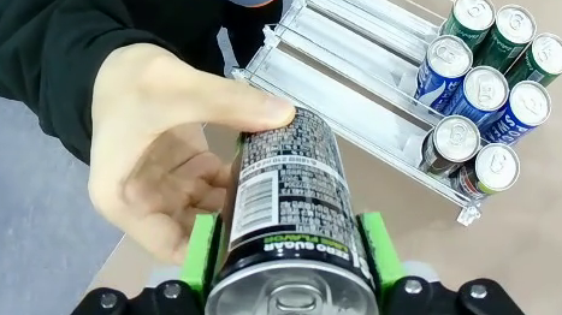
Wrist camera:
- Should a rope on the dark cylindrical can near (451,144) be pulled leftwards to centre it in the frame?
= yes
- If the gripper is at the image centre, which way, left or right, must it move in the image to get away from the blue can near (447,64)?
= left
